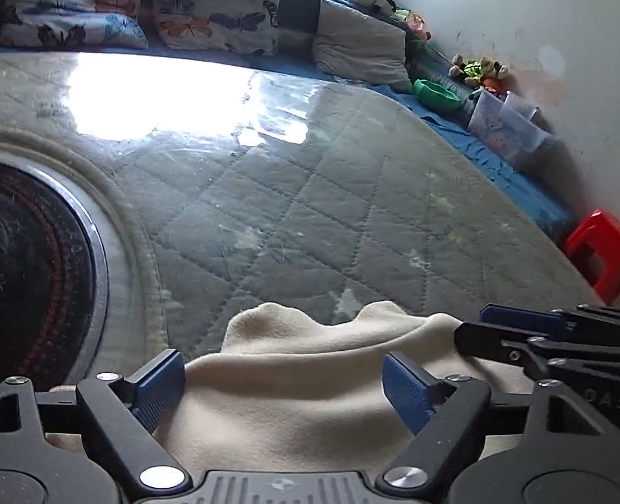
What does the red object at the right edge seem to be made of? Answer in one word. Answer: Plastic
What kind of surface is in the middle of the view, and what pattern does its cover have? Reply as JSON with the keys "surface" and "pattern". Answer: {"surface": "table", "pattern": "quilted diamonds"}
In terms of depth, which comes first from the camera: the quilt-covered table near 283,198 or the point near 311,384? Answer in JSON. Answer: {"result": "point near 311,384"}
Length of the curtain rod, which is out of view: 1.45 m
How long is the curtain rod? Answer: The curtain rod is 1.45 m long.
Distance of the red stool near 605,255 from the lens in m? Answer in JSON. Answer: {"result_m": 1.359}
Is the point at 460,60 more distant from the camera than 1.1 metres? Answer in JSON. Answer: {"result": true}
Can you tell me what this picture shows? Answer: A gripper with blue pads is positioned over a piece of cream fabric on a table with a quilted cover, with pillows and toys in the background.
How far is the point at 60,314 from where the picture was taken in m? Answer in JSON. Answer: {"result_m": 0.163}
